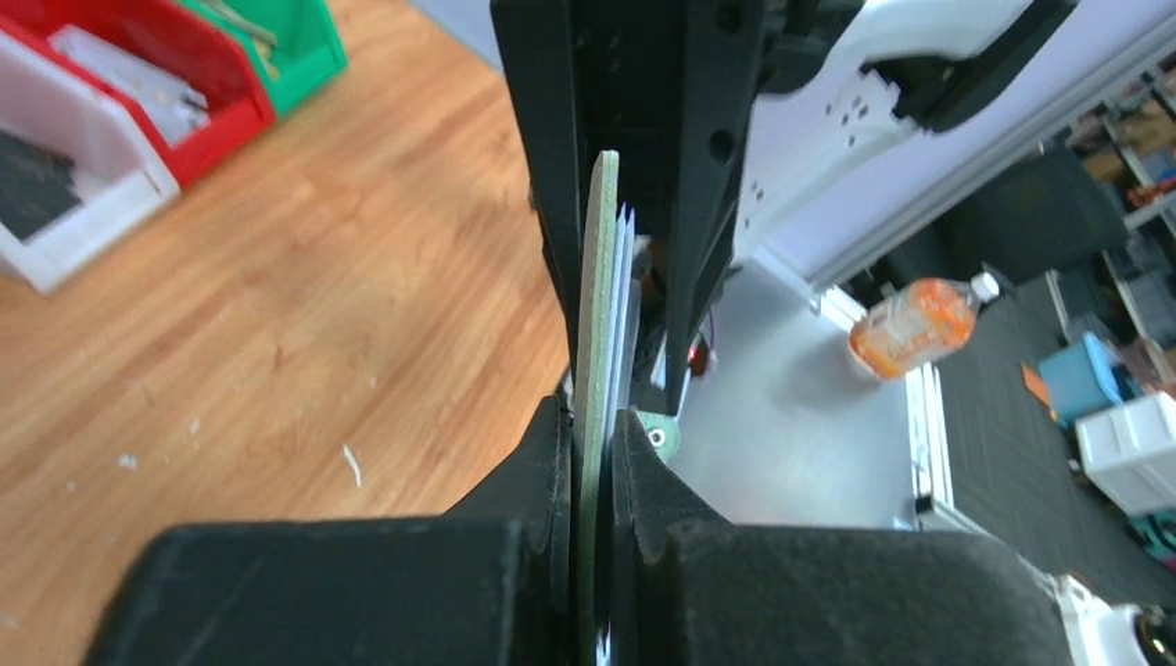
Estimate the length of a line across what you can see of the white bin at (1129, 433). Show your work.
Real size ≈ 53.3 cm
Opposite edges: (1124, 405), (1141, 513)
Size in pixels = √((1141 − 1124)² + (513 − 405)²) = 109 px
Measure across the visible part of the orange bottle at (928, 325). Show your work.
Real size ≈ 10.7 cm
Opposite edges: (907, 289), (945, 355)
Size in pixels = √((945 − 907)² + (355 − 289)²) = 76 px
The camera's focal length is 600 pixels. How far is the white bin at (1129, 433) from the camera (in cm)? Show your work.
Distance = focal length × real size ÷ size in pixels = 600 × 53.3 ÷ 109 = 293.4 cm
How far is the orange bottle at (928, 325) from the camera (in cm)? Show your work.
Distance = focal length × real size ÷ size in pixels = 600 × 10.7 ÷ 76 = 84.5 cm
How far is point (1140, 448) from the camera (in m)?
2.781
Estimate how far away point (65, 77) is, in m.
0.396
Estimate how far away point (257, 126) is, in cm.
51.5
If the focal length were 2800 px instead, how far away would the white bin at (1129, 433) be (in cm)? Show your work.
Distance = focal length × real size ÷ size in pixels = 2800 × 53.3 ÷ 109 = 1369.2 cm
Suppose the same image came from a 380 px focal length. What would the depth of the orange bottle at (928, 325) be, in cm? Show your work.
Distance = focal length × real size ÷ size in pixels = 380 × 10.7 ÷ 76 = 53.5 cm
